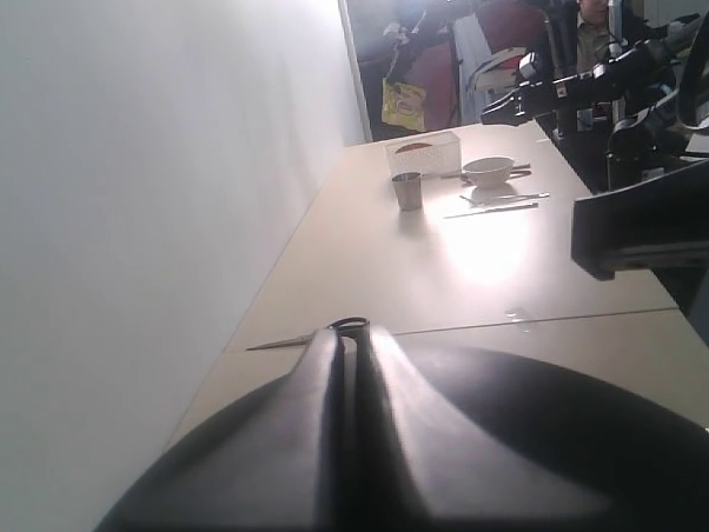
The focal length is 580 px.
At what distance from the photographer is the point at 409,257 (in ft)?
3.456

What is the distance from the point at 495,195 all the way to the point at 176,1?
746 mm

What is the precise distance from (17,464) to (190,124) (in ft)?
1.560

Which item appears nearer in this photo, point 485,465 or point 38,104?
point 485,465

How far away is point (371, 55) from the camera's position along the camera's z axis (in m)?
2.090

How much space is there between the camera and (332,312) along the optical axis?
3.015 feet

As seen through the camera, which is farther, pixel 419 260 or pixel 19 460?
pixel 419 260

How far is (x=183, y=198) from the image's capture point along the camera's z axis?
77.2 centimetres

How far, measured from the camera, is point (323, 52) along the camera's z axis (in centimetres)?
156.9

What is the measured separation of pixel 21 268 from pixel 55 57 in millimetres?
208

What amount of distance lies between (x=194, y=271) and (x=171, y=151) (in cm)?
16.5

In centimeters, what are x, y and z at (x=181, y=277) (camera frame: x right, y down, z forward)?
(-22.5, 1.4, 75.9)

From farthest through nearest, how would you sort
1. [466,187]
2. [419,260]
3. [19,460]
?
[466,187] > [419,260] > [19,460]

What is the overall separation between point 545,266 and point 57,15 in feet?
2.414

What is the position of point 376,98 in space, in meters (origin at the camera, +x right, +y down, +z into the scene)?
(0.082, -0.633, 2.159)

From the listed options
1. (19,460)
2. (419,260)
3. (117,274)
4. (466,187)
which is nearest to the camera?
(19,460)

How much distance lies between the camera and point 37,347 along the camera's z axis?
52.5 cm

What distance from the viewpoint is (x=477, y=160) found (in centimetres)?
139.2

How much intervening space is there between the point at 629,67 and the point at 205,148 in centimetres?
75.1

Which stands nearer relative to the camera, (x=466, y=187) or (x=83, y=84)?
(x=83, y=84)

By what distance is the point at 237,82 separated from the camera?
971 millimetres

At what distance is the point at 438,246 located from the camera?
1070 mm

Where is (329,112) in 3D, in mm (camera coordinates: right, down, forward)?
(-70, -425, 1581)
